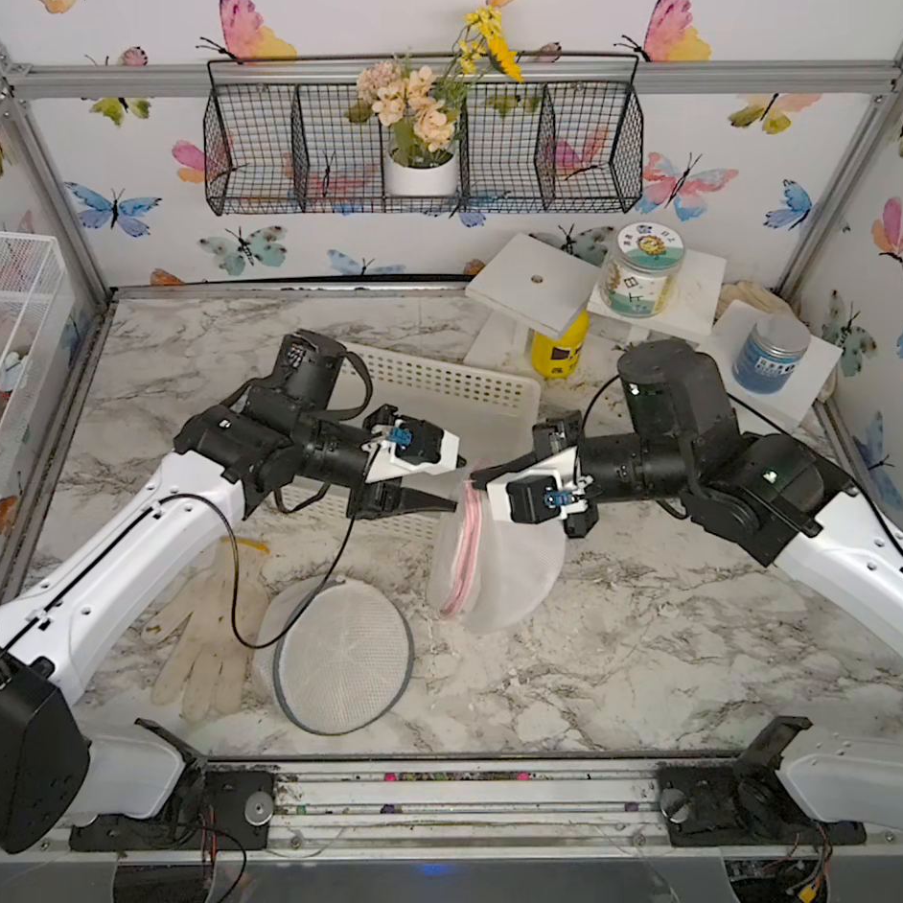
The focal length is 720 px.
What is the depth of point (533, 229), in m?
1.212
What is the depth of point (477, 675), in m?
0.847
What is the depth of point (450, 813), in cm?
75.9
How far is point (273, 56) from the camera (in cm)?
96.0
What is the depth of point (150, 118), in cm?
102.7
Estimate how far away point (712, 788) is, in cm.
76.1
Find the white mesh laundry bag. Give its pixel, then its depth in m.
(344, 656), 0.808 m
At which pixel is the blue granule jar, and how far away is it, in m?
(769, 354), 0.853 m
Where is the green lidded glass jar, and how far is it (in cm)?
(638, 281), 84.5 cm
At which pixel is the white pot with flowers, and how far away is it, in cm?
(413, 108), 82.5 cm
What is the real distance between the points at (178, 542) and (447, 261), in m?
0.839
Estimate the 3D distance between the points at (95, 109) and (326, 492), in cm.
67.4
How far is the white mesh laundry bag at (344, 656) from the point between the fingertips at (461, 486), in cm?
26.3
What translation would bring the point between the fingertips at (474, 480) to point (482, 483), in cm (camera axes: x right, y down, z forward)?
0.6, 0.0, -1.6
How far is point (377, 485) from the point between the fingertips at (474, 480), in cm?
9.1
